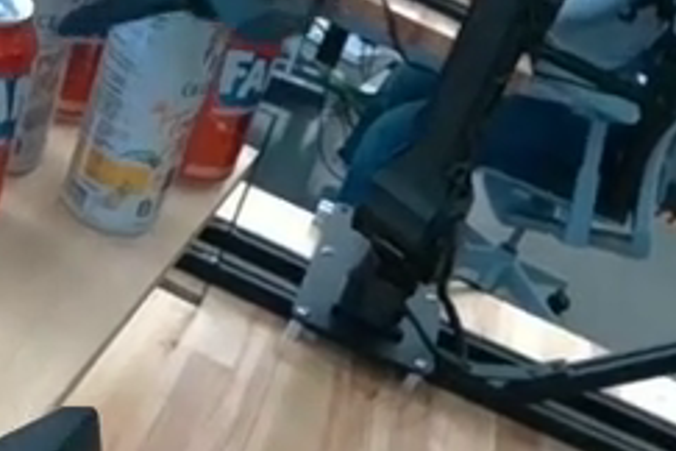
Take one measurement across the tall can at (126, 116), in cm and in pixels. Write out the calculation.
Real size ≈ 5.3 cm
Edge pixels: (90, 106), (189, 135)
Apparent size = √((189 − 90)² + (135 − 106)²) = 103 px
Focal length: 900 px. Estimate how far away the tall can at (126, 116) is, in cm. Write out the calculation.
Depth = focal length × real size / apparent size = 900 × 5.3 / 103 = 46.3 cm
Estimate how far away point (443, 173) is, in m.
0.680
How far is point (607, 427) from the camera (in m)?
0.805
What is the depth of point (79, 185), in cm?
49.4
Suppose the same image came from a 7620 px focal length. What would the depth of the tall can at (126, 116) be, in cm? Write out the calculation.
Depth = focal length × real size / apparent size = 7620 × 5.3 / 103 = 392.1 cm
